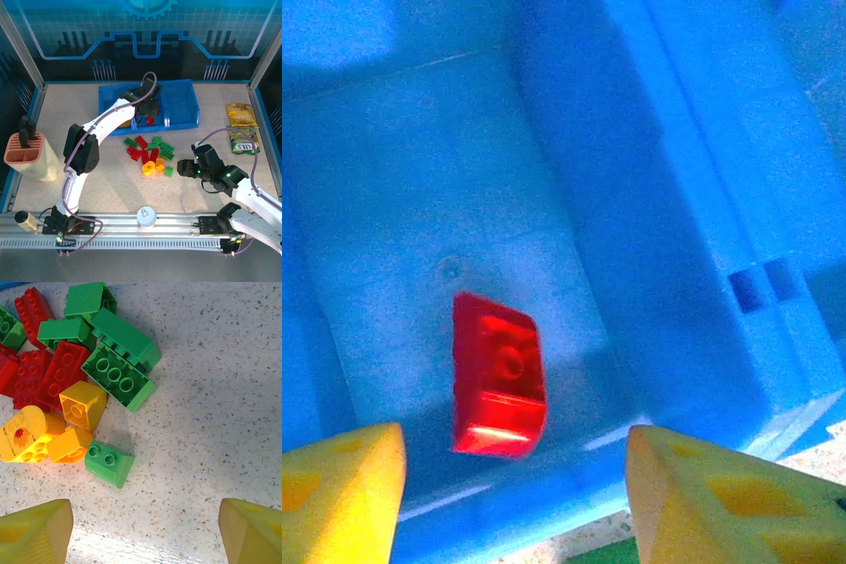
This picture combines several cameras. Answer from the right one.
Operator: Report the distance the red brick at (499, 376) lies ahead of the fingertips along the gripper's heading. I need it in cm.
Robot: Along the gripper's pointing direction, the red brick at (499, 376) lies ahead of the fingertips by 7.0 cm.
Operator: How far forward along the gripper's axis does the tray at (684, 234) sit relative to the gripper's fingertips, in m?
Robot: The approach-axis offset between the TCP and the tray at (684, 234) is 0.056 m.
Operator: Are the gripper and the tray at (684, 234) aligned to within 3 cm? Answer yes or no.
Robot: no
